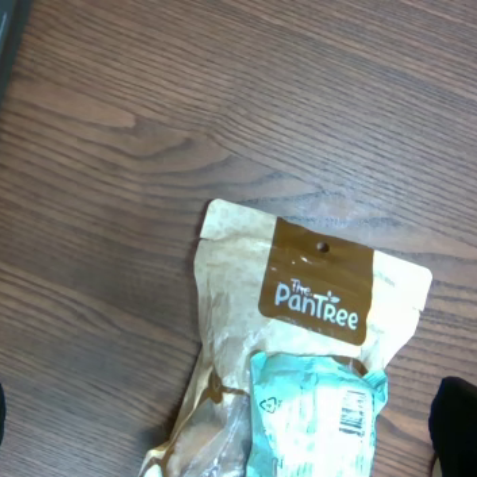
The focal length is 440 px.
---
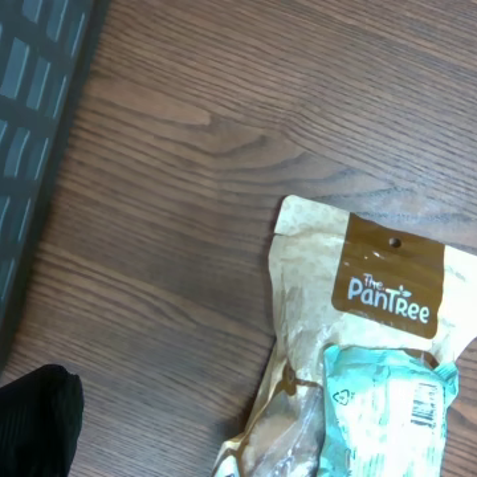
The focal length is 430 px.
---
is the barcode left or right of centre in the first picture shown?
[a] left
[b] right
[b]

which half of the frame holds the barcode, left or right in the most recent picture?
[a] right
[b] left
[a]

